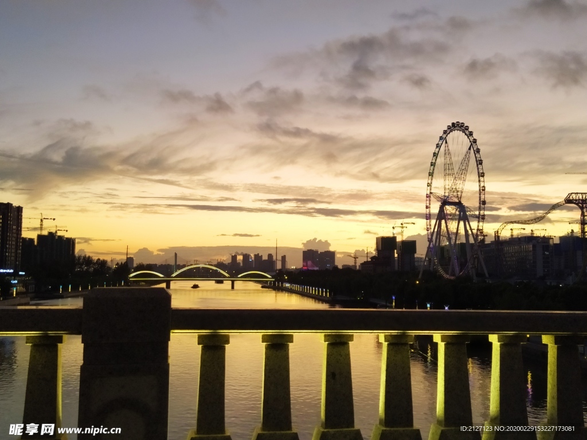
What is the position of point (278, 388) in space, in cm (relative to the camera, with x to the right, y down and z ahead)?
(-16, 190, 617)

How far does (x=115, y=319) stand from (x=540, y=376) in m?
36.1

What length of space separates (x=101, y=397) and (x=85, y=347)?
1.82 feet

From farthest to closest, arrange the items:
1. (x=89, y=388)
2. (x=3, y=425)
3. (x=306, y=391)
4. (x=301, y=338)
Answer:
1. (x=301, y=338)
2. (x=306, y=391)
3. (x=3, y=425)
4. (x=89, y=388)

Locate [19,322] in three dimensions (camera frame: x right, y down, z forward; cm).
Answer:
(-284, 107, 569)

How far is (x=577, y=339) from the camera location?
22.2 ft

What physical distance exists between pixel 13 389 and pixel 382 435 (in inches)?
1168

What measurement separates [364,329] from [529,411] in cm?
2537

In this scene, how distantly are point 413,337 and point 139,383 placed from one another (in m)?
3.26

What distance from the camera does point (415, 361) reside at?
141 ft

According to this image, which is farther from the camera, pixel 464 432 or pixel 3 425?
pixel 3 425

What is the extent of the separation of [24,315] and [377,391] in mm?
27644

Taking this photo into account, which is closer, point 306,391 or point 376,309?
point 376,309

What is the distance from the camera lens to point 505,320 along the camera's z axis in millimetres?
6441

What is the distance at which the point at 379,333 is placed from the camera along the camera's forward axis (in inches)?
248

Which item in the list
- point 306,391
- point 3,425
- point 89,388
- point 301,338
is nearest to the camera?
point 89,388

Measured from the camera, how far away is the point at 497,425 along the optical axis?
21.2 ft

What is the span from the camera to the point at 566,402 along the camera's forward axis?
21.9 ft

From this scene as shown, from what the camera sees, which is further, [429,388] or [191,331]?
[429,388]

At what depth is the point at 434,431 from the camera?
6477 mm

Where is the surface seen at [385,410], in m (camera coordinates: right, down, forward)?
(1.06, 2.19, 6.32)

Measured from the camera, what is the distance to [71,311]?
5730 mm

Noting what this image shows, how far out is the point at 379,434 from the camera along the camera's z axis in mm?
6250
